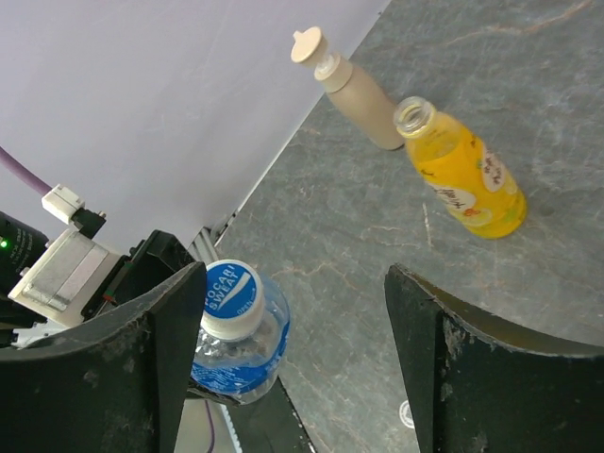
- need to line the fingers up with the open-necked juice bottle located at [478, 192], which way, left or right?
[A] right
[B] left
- [A] right
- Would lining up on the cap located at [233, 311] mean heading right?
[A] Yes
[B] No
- [B] No
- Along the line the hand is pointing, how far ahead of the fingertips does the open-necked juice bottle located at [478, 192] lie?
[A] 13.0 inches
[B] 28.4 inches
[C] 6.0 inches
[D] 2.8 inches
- [C] 6.0 inches
